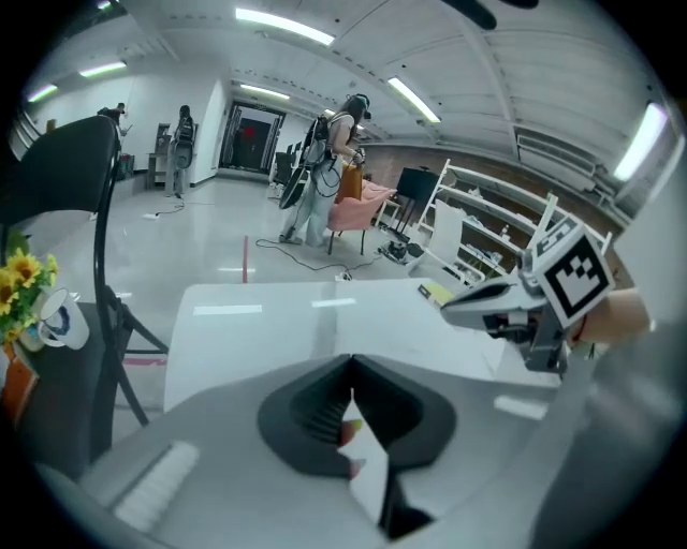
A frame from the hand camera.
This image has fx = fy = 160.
Q: Find the depth of the book at (435, 293).
A: 62.2 centimetres.
Q: Estimate the distance that separates the point at (389, 227) and the book at (435, 293).
A: 381.5 centimetres.
Q: the camera and the point at (246, 321) less than 60 centimetres apart?
A: Yep.
Q: What's the camera depth reading for the point at (487, 237)?
A: 238.9 centimetres.
Q: Which is more close to camera, the point at (237, 297) or the point at (487, 357)?
A: The point at (237, 297).
Q: Is the point at (423, 240) at less than 200 centimetres from the camera?
A: Nope.
